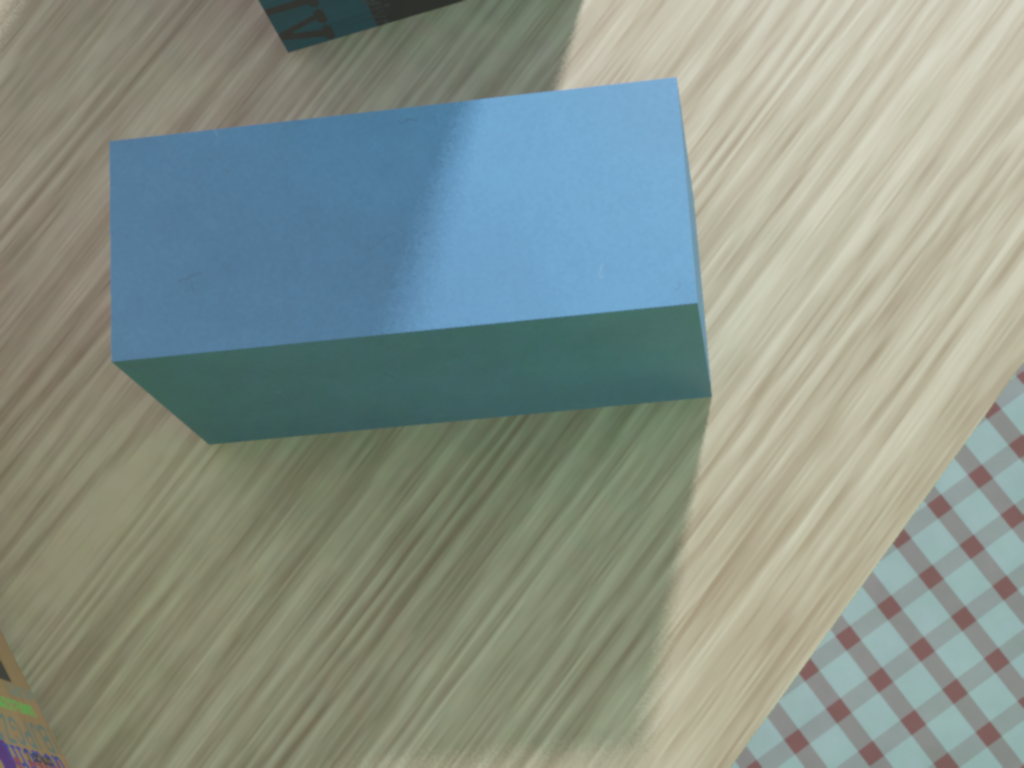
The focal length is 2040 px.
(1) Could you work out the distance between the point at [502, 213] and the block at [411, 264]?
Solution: ~16 mm
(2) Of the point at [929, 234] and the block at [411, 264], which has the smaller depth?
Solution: the block at [411, 264]
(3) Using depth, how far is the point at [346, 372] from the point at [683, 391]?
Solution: ~63 mm
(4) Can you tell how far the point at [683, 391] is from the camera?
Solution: ~360 mm
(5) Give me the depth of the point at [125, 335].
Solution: ~323 mm
